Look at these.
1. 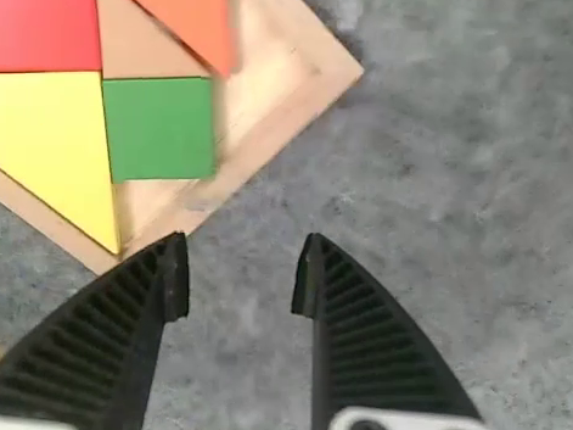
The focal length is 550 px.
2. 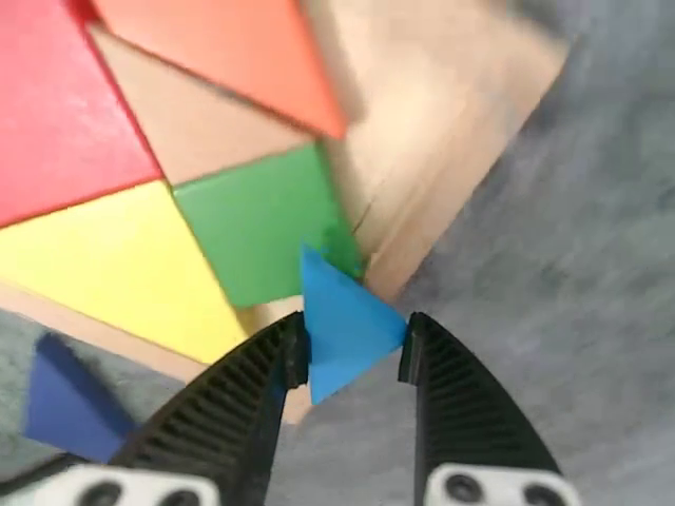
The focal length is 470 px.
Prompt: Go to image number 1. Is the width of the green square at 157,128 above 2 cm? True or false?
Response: true

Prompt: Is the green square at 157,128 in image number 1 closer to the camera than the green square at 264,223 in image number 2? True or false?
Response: false

